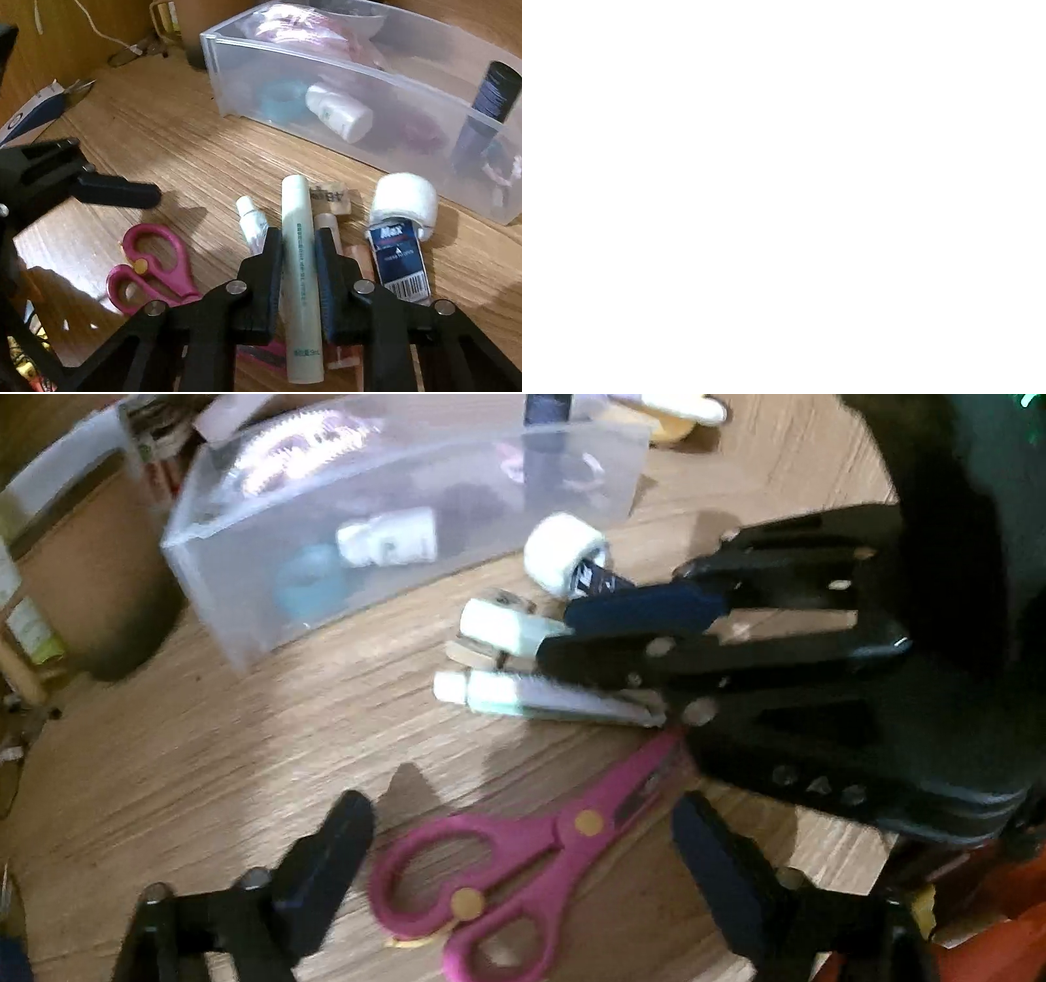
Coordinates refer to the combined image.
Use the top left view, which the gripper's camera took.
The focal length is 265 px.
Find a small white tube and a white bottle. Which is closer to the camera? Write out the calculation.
Small white tube: at (251, 224), depth ≈ 13.6 cm
White bottle: at (339, 112), depth ≈ 16.0 cm
Depths: 13.6 < 16.0
Answer: small white tube
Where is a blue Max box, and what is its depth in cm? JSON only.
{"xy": [398, 260], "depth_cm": 12.5}
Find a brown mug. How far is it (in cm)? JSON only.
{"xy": [211, 13], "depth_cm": 21.6}
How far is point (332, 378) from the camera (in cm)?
9.9
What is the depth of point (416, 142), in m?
0.15
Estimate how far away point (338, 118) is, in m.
0.17
